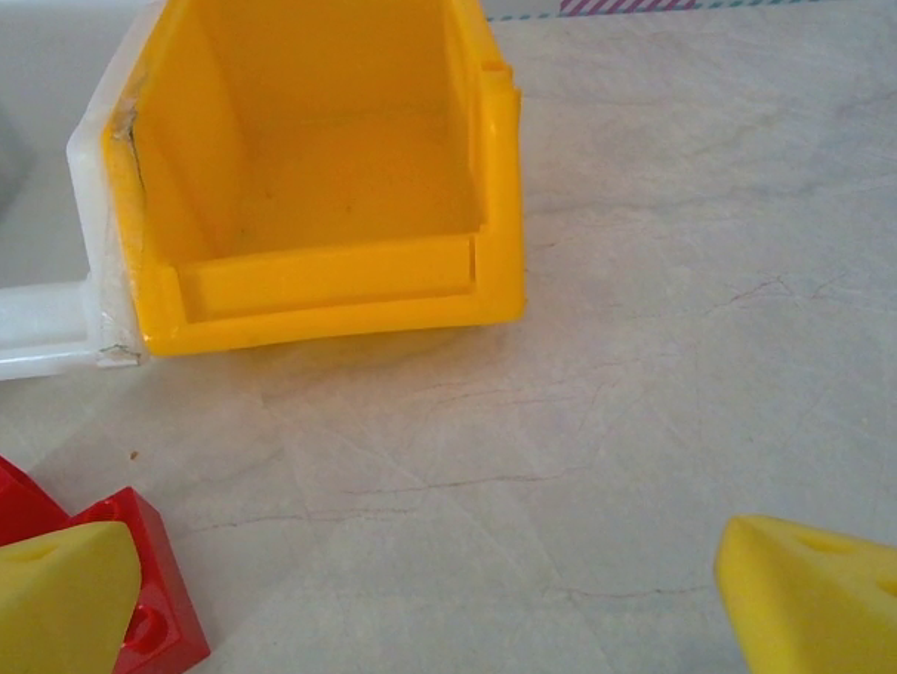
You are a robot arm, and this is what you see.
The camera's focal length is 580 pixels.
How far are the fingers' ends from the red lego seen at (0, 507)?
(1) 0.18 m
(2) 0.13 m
2
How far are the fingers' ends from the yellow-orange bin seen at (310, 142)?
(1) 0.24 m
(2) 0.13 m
1
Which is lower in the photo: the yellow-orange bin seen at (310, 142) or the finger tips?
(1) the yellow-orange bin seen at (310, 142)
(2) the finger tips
2
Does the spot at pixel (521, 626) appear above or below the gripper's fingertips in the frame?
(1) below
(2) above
1
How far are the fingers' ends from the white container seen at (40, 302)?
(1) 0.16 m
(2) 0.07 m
1
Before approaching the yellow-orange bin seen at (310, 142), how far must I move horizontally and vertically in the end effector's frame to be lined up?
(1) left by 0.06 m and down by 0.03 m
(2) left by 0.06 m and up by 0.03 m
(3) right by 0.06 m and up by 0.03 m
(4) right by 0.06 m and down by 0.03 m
2
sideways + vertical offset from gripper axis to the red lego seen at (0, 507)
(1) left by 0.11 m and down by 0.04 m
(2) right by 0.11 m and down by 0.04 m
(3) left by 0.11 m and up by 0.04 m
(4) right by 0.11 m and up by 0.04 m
1
